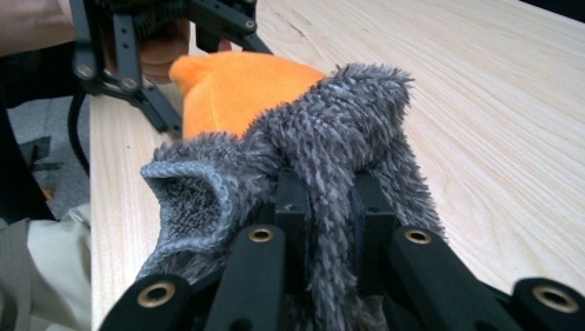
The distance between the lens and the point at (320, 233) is 7.8 cm.
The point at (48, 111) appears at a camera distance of 148.9 cm.
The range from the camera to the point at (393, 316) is 6.5 cm.
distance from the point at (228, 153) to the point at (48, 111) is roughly 185.7 cm
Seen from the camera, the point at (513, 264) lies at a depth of 18.0 cm.
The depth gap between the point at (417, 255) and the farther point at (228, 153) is 3.2 cm.
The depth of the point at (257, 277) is 5.5 cm.
